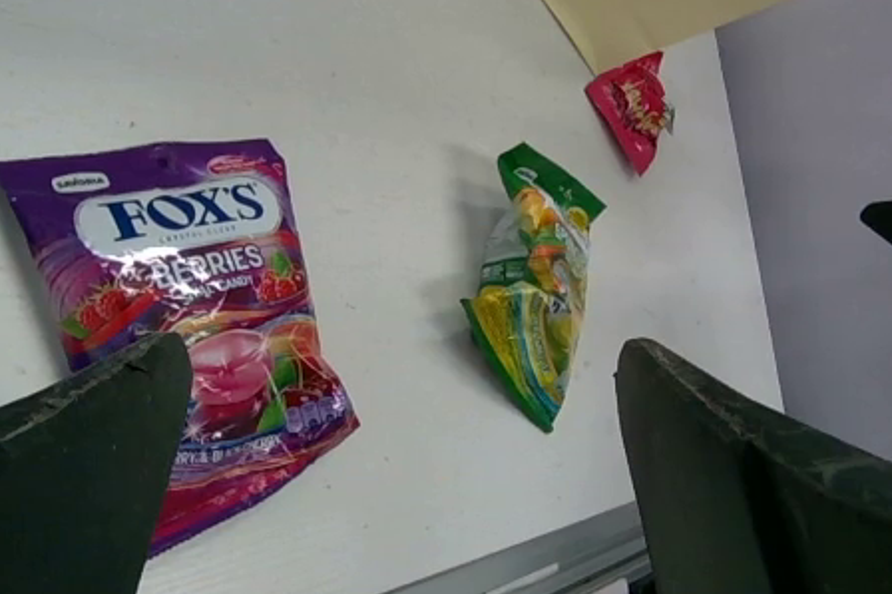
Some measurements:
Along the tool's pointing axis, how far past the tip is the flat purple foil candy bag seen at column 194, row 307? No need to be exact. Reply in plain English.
5in forward.
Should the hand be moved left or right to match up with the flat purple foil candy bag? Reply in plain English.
Left!
